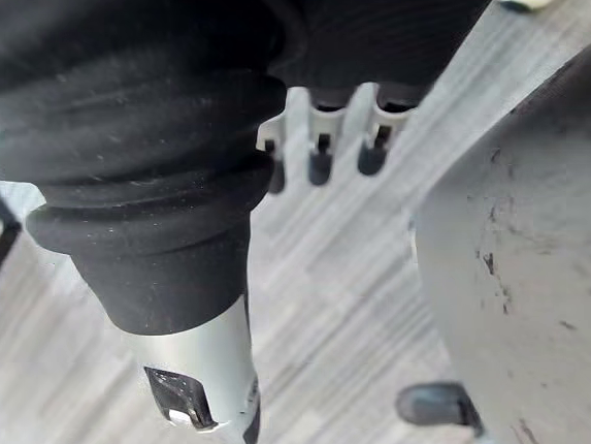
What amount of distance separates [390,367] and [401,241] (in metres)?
0.206

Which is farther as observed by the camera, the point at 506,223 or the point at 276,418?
the point at 276,418

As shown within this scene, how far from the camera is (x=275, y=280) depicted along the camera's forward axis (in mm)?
564

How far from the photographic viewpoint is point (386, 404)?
0.502 meters

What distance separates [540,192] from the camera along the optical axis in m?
0.087

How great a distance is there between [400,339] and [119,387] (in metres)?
0.596

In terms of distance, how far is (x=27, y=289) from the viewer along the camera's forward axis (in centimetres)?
75.2

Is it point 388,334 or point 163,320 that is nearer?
point 163,320

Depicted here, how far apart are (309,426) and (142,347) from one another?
57.1cm

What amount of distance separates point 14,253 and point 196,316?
98.2 cm

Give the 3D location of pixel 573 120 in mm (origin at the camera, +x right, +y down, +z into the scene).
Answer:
(73, -27, 81)

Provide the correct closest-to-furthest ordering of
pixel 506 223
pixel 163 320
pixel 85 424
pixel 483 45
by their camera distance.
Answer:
pixel 163 320, pixel 506 223, pixel 483 45, pixel 85 424

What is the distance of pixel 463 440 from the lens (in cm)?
46.9

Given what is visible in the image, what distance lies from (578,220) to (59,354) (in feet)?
3.092

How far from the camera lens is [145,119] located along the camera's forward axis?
4.8 cm

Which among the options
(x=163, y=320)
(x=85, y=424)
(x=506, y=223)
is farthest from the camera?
(x=85, y=424)

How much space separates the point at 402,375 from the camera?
0.497 m

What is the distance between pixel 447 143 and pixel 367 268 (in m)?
0.240

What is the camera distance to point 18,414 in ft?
2.456

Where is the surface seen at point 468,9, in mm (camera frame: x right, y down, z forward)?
(43, -52, 76)

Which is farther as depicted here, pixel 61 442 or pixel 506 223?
pixel 61 442

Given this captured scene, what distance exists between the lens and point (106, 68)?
0.143 feet

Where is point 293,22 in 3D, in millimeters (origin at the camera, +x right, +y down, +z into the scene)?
(0, -41, 64)
